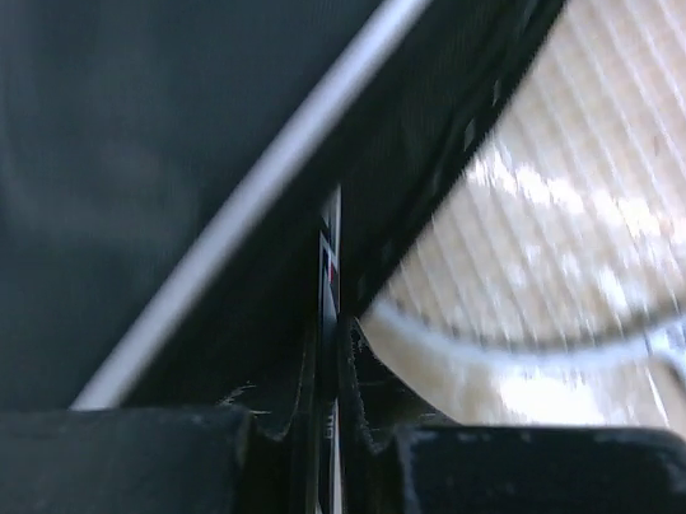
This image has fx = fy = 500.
(1) How far away does point 159,360 sit from the point where this was shot in mm?
Solution: 189 mm
(2) Quick one: depth of point 680,40 in mm?
Solution: 160 mm
(3) Estimate depth: point 648,43. Give it in mm.
Solution: 161 mm
(4) What is the true 3D distance from point 159,360 to point 648,43 in mm?
Solution: 201 mm
(5) Please tell me the depth of point 284,331 as seen from the camera. Give it in mm.
Solution: 181 mm
(6) Measure the straight-line distance from point 652,346 to point 680,40. Give it in mm.
Solution: 100 mm
(7) How far off is point 652,346 from whoever took this picture in mm?
Solution: 172 mm
